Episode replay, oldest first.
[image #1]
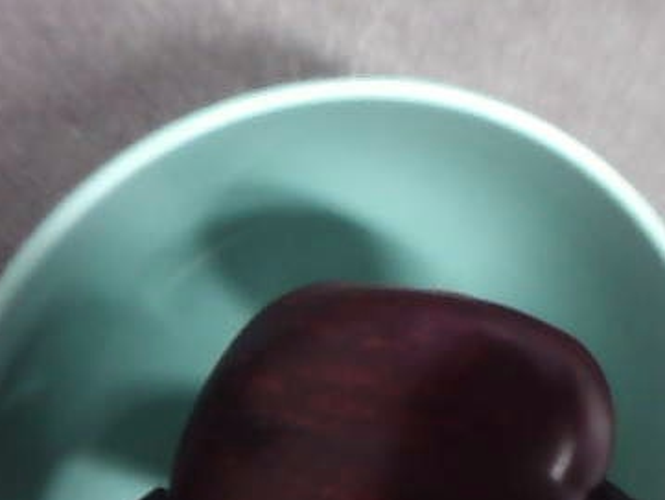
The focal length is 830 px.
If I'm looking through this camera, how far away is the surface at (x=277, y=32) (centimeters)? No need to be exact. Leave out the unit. 18
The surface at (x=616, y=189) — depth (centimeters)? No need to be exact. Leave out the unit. 13
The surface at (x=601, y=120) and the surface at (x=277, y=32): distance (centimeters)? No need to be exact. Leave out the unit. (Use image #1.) 8
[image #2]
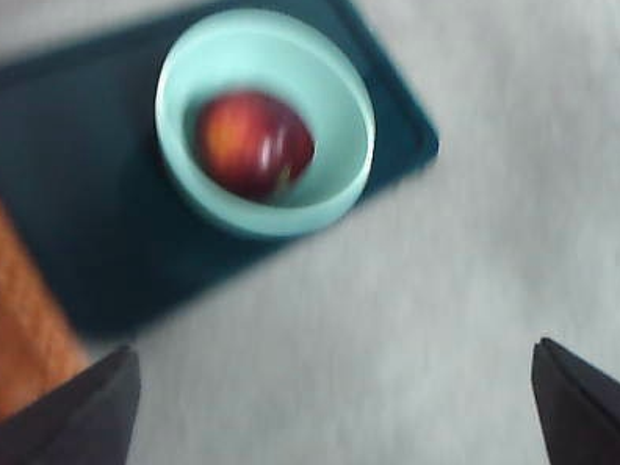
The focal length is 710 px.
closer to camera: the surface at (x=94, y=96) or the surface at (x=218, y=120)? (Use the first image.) surface at (x=218, y=120)
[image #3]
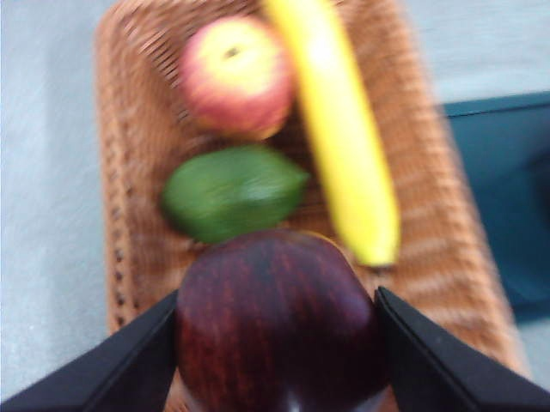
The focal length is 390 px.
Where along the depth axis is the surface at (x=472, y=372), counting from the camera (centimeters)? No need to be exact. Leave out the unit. 8
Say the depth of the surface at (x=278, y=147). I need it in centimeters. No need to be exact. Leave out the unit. 28
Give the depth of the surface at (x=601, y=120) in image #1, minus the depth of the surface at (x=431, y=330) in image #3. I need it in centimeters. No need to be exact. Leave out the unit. 10
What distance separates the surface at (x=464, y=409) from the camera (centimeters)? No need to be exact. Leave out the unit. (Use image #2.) 43
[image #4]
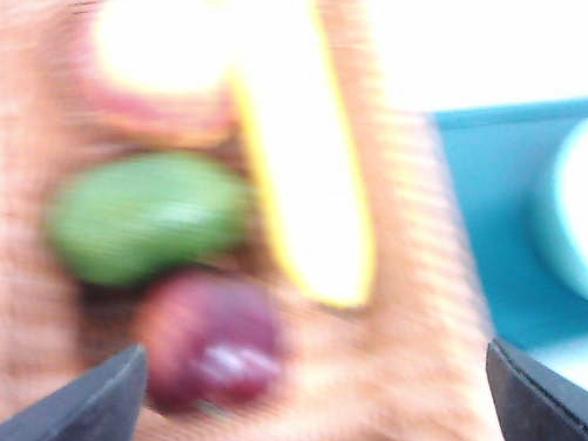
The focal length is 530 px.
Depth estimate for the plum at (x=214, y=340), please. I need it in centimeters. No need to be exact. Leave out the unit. 20
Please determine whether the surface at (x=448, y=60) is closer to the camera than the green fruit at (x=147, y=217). No
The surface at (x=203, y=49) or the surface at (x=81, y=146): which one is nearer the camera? surface at (x=203, y=49)
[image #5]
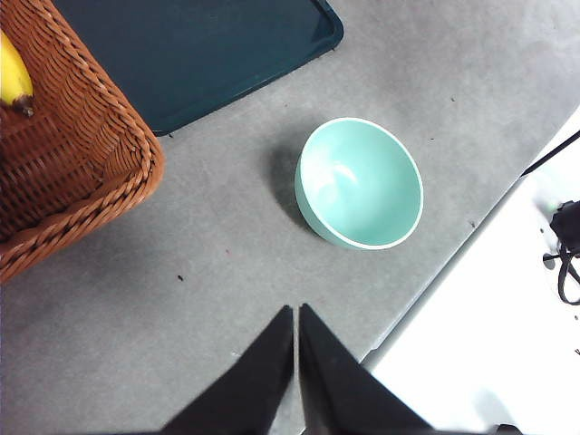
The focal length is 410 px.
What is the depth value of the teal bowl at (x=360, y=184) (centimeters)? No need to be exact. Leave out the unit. 41
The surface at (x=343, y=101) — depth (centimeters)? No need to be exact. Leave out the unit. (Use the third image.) 23
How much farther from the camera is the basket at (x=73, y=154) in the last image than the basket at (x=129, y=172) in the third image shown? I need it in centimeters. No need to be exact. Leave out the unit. 9
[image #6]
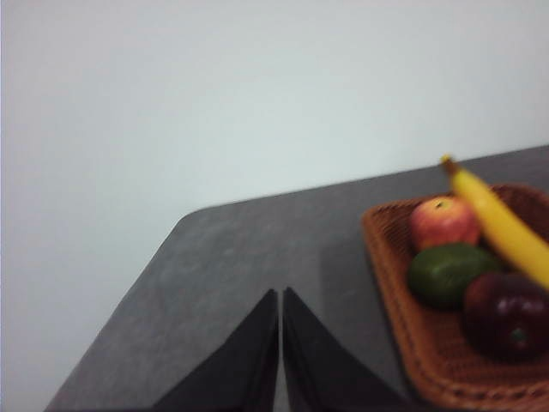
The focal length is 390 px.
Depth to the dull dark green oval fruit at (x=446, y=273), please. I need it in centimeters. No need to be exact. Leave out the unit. 34
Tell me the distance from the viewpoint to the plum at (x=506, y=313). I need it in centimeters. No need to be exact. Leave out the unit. 28
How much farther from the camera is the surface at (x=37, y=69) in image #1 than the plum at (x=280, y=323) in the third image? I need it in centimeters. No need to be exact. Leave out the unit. 8
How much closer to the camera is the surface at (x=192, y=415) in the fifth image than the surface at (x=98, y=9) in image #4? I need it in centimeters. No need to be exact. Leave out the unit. 20
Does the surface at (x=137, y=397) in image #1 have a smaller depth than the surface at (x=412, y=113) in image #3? Yes
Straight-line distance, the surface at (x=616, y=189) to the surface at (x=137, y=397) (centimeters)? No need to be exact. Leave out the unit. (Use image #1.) 10
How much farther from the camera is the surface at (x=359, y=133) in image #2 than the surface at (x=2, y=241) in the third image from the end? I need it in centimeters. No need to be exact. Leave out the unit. 20
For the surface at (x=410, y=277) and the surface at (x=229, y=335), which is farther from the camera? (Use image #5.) surface at (x=410, y=277)
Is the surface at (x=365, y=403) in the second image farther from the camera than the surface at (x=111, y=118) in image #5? Yes
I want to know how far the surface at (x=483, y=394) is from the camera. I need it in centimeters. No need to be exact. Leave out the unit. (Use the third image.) 7
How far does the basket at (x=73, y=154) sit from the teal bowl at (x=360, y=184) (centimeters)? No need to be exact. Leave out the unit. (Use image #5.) 25
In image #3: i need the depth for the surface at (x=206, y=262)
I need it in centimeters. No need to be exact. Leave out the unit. 11
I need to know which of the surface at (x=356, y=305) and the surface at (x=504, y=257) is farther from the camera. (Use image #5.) surface at (x=504, y=257)
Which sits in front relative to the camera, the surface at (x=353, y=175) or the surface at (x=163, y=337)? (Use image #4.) surface at (x=163, y=337)
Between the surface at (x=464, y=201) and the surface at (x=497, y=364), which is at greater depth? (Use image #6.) surface at (x=464, y=201)
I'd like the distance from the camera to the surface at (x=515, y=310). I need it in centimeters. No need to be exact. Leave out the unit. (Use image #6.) 27
